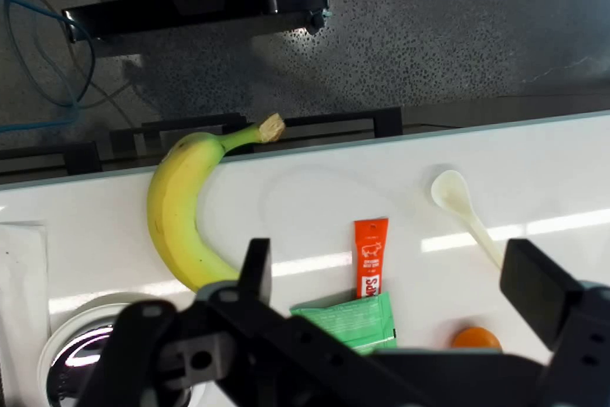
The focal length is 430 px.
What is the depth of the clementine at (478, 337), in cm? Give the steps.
Actual span ~ 4.2 cm
Edge pixels: (455, 336), (496, 338)
Span in pixels = sqrt((496 - 455)**2 + (338 - 336)**2) = 41 px
Depth = focal length * actual span / span in pixels = 430 * 4.2 / 41 = 44.0 cm
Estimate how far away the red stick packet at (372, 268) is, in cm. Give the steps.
Actual span ~ 7.7 cm
Edge pixels: (371, 219), (373, 295)
Span in pixels = sqrt((373 - 371)**2 + (295 - 219)**2) = 76 px
Depth = focal length * actual span / span in pixels = 430 * 7.7 / 76 = 43.6 cm
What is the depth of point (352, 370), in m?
0.082
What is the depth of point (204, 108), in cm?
119.9
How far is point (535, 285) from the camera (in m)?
0.138
